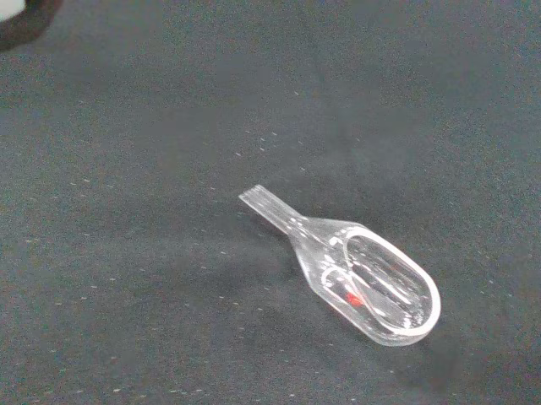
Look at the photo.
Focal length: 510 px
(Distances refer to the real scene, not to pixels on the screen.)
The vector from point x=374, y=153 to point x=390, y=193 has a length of 3.4cm.
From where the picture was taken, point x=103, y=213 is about 25.9cm away.
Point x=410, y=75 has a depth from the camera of 36.8cm.
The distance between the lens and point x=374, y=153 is 30.3cm.
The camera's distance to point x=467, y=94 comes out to 35.3cm.
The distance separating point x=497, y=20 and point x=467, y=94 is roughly 12.8cm.
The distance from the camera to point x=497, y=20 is 43.7cm.
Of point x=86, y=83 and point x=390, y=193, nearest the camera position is point x=390, y=193.
